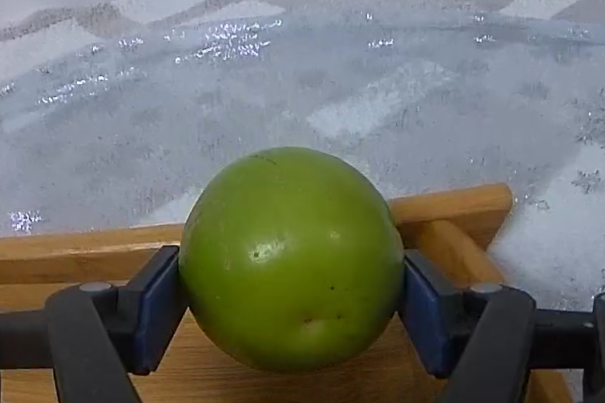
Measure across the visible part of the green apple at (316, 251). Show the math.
Actual size: about 4.5 cm
Opposite edges: (187, 293), (394, 226)
Apparent size = sqrt((394 - 187)^2 + (293 - 226)^2) = 218 px
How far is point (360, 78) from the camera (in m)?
0.320
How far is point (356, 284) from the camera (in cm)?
11.1
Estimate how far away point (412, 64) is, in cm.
32.6
